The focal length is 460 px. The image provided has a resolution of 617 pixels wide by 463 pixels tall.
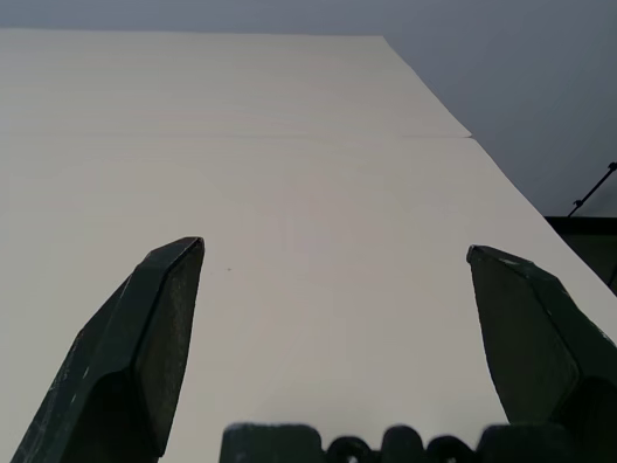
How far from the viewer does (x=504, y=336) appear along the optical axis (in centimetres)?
10.2

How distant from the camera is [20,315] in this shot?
24.6 cm

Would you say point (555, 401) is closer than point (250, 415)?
Yes

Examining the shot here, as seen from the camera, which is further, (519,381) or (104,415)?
(519,381)

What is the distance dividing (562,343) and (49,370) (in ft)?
0.710

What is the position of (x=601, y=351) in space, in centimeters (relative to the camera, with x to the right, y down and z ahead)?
(5.0, 2.1, 7.9)

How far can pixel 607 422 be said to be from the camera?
0.074 meters

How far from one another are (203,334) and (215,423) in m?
0.052

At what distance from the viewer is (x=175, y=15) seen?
0.879 metres

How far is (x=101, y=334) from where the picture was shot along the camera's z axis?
7.7 cm

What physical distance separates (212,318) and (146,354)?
6.49 inches

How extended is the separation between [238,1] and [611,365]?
95.1cm

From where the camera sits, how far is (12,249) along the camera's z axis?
299 mm

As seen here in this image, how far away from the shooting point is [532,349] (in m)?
0.090

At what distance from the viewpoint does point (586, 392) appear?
76 mm

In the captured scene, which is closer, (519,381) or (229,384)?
(519,381)

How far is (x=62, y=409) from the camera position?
64mm

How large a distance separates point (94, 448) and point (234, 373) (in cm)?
14.5

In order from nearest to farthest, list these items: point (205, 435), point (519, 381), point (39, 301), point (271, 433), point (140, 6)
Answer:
point (271, 433) → point (519, 381) → point (205, 435) → point (39, 301) → point (140, 6)

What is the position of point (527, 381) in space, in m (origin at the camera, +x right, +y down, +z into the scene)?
(0.043, 0.030, 0.092)

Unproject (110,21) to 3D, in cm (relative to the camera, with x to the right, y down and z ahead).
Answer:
(-38.2, -40.5, 86.9)

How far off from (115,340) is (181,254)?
1.19 inches

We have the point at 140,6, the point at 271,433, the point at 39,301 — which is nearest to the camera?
the point at 271,433
